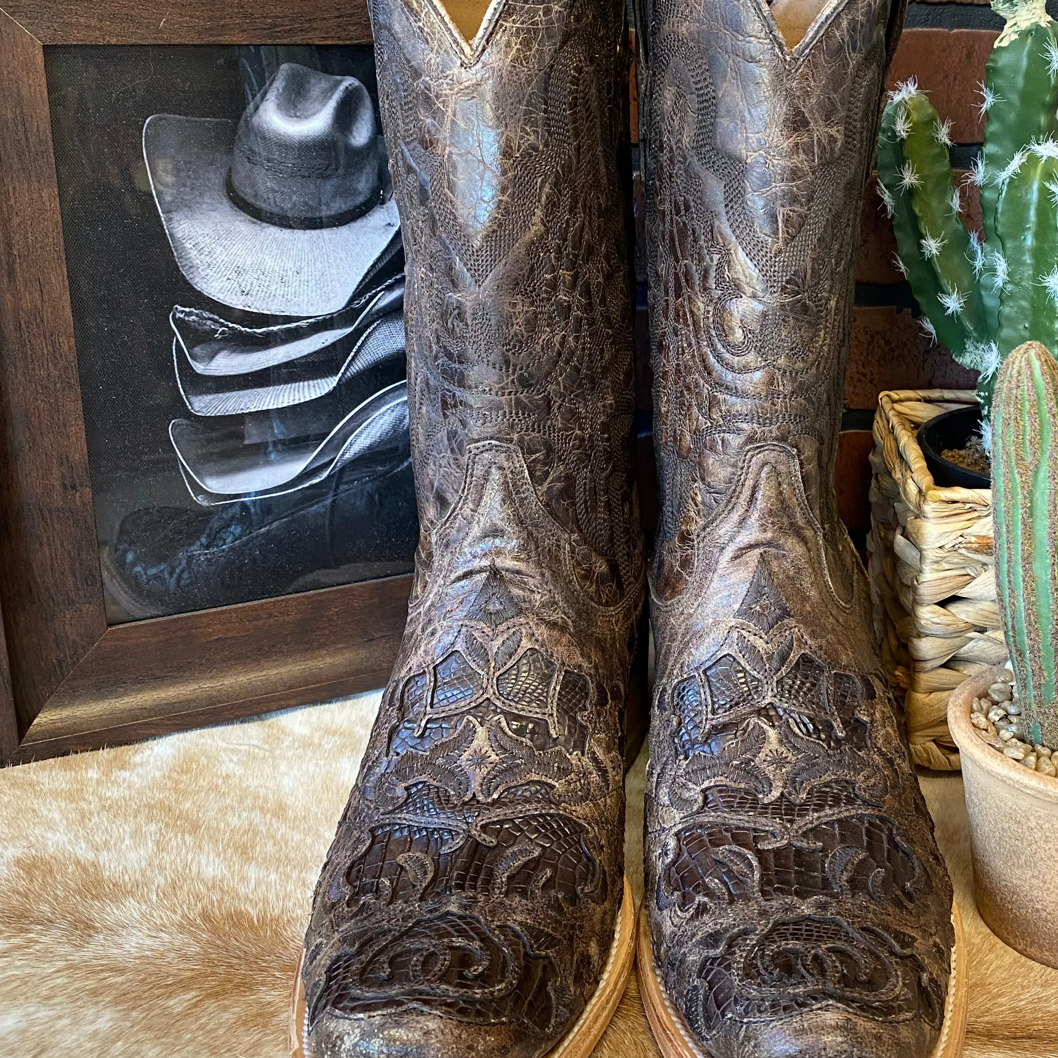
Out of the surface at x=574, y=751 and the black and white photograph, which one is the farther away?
The black and white photograph
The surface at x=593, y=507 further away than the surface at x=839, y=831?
Yes
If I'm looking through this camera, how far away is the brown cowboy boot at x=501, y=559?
About 21.3 inches
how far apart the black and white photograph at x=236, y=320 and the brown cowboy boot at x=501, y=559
About 6.3 inches
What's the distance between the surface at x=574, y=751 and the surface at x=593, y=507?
About 4.0 inches
